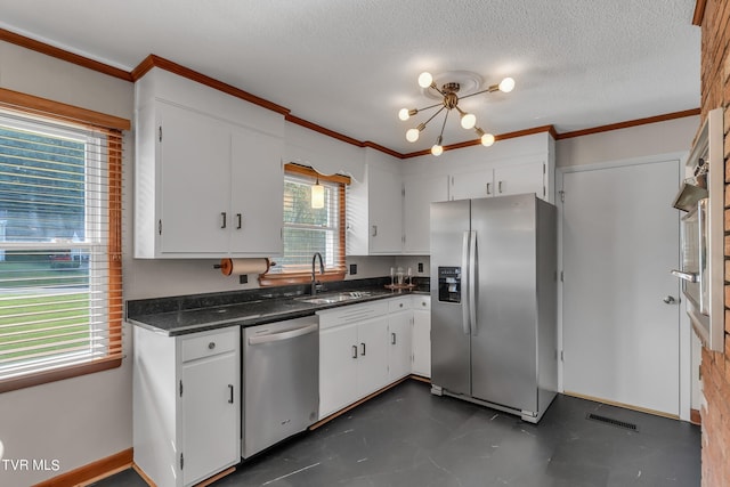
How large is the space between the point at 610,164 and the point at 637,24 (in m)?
1.71

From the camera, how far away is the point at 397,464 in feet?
7.86

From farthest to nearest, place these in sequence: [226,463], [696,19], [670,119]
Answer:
[670,119], [226,463], [696,19]

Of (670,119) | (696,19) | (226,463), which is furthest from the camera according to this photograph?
(670,119)

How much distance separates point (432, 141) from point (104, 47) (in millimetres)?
2845

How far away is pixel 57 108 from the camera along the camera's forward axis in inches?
82.0

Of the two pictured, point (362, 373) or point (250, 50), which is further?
point (362, 373)

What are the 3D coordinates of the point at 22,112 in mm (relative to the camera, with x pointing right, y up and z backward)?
(-1831, 701, -2008)

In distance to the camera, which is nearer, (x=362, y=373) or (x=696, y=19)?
(x=696, y=19)

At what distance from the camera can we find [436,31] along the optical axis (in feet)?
6.43

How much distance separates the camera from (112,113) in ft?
7.66

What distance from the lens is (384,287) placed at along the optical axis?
4422mm

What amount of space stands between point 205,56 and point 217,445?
7.51 feet

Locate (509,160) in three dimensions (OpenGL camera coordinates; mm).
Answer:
(1389, 801, -3617)

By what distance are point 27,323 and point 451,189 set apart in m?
3.54

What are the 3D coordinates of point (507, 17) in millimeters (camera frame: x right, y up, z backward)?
(694, 1104, -1838)

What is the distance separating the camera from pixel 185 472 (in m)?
2.05

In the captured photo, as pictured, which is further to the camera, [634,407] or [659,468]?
[634,407]

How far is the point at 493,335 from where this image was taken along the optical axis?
3148mm

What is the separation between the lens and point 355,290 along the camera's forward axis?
4.11 m

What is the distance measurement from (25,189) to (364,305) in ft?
7.89

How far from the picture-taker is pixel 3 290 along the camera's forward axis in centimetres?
196

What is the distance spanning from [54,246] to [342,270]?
2.45 metres
